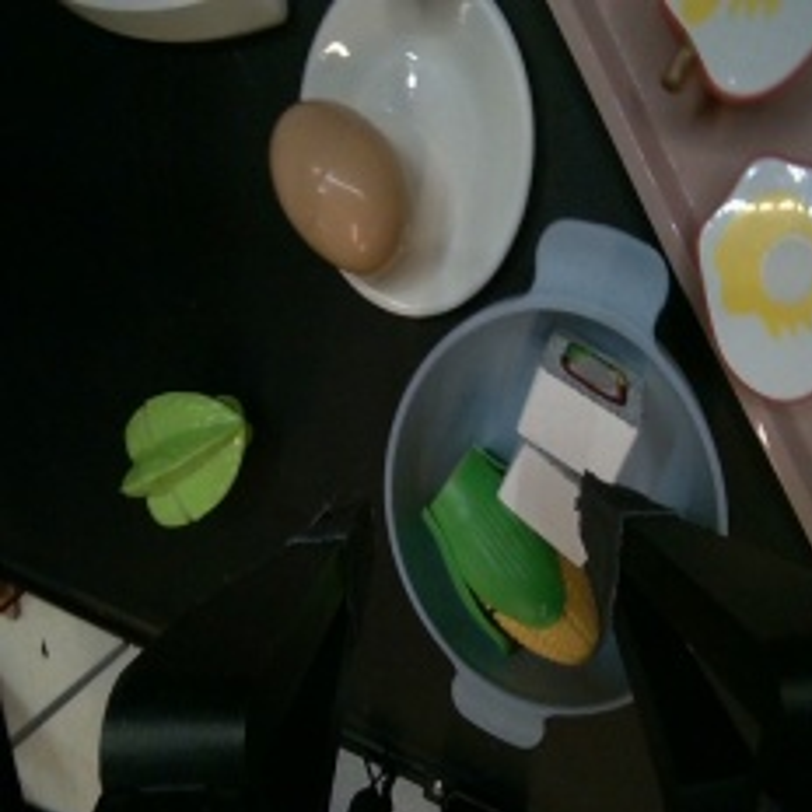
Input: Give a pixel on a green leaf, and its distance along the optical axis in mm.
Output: (176, 449), 295 millimetres
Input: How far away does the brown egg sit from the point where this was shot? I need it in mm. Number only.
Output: 212
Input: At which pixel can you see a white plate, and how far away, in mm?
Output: (467, 141), 227 millimetres
